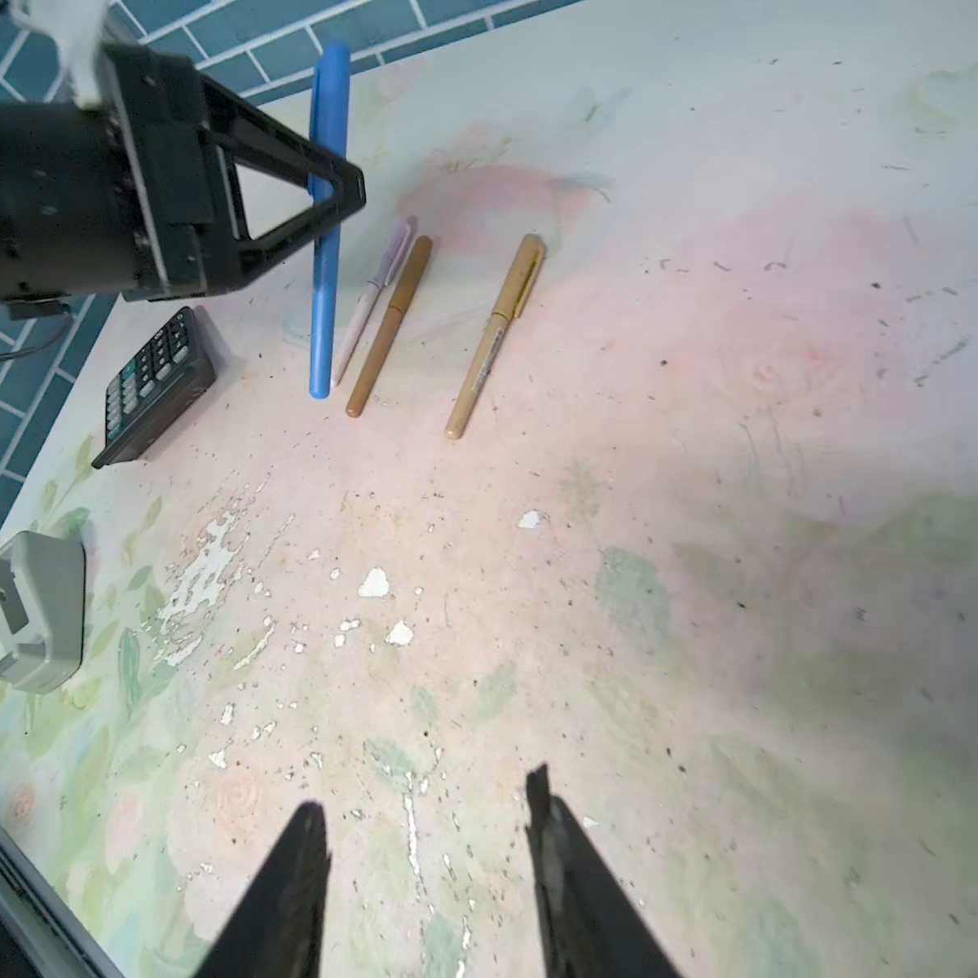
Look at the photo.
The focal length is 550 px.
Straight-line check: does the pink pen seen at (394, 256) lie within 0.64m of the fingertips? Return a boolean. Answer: true
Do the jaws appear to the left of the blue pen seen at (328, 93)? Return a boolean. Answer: false
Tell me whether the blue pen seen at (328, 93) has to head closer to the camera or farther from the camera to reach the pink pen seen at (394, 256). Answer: farther
